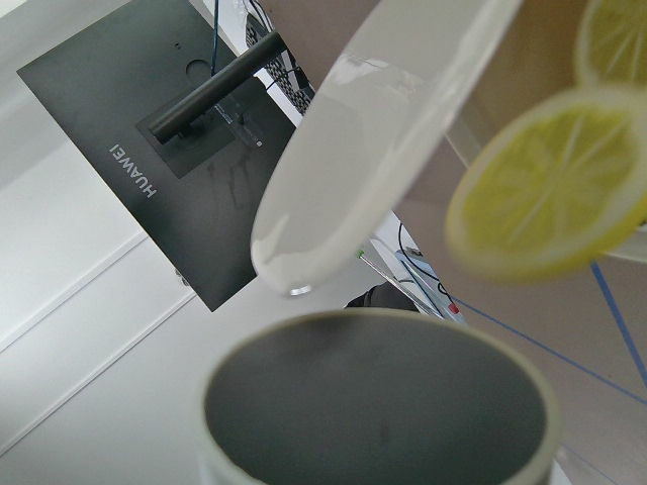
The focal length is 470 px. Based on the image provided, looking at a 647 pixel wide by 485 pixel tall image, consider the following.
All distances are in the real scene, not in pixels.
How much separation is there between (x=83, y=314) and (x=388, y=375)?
2.70 meters

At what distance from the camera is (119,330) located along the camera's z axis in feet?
8.41

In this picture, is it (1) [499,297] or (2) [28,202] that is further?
(2) [28,202]

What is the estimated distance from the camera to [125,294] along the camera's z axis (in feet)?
8.32

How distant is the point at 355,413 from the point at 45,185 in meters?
2.61

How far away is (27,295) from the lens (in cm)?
237.7

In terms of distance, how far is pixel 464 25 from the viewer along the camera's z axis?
0.275 feet

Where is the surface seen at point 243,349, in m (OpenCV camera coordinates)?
(-0.023, 0.031, 0.134)

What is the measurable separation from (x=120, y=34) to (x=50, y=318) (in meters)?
2.09

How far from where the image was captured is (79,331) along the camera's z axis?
8.176 ft

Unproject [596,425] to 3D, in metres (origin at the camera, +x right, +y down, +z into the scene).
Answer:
(0.420, 0.286, 0.718)

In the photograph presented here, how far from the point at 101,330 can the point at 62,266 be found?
405mm

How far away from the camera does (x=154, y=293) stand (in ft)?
8.49

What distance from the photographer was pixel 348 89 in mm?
133

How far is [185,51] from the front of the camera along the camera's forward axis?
82.8 centimetres

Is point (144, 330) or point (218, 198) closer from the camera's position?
point (218, 198)

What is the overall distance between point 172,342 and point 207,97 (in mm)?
2209

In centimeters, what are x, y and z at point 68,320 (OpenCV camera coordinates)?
(-135.3, 42.2, 246.4)

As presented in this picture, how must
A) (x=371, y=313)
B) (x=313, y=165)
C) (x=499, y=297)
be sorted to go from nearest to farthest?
(x=313, y=165) → (x=371, y=313) → (x=499, y=297)

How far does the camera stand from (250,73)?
2.443 ft

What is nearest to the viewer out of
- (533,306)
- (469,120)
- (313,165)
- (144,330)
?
(313,165)

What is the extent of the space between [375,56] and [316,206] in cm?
4.8

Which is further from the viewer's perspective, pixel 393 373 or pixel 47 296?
pixel 47 296
